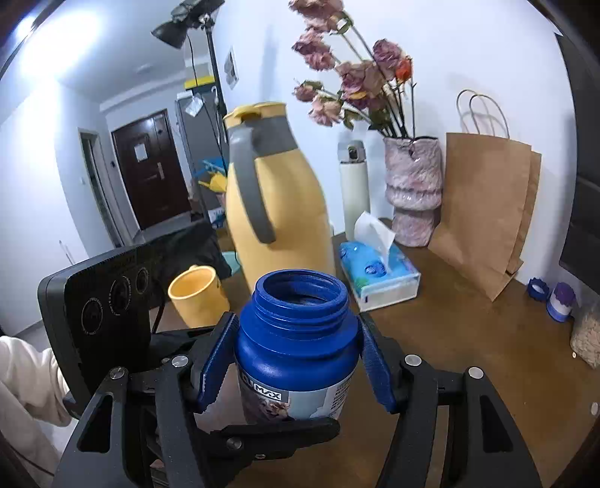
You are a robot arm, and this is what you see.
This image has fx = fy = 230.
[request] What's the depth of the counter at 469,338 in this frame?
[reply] approximately 24.5 cm
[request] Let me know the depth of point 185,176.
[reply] approximately 351.8 cm
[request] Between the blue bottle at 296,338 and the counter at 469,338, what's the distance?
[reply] approximately 30.3 cm
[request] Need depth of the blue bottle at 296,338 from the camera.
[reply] approximately 9.0 cm
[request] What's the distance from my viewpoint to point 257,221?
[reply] approximately 22.3 cm
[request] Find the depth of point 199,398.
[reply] approximately 6.1 cm
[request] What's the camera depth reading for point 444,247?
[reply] approximately 40.2 cm
